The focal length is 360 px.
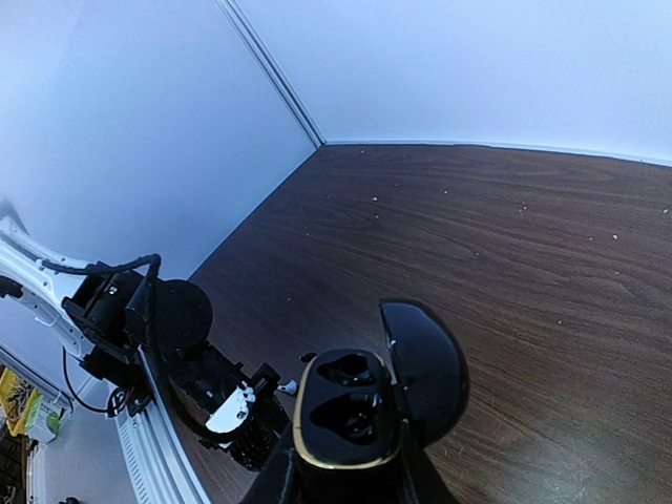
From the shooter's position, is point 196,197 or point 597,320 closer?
point 597,320

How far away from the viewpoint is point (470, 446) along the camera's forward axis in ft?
0.919

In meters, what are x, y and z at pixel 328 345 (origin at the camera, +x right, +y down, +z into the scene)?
(-0.017, 0.126, 0.456)

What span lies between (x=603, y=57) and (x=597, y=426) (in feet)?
1.488

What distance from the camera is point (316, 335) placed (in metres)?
0.479

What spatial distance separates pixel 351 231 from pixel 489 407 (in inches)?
15.02

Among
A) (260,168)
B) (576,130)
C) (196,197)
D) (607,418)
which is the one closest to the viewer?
(607,418)

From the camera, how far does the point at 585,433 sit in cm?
23.1

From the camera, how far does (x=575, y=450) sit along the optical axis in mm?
226

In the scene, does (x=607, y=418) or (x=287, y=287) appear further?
(x=287, y=287)

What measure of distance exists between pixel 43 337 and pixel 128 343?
64.4 centimetres

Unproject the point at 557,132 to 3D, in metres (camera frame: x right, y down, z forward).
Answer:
(0.354, -0.192, 0.490)

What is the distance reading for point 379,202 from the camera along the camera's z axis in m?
0.630

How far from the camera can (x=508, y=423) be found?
10.93 inches

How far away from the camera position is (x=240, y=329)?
1.870ft

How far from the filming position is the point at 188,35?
71.7 cm

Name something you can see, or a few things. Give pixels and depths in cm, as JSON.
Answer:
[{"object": "open charging case", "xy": [348, 414], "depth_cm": 7.8}]

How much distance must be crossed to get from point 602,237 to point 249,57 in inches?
35.13
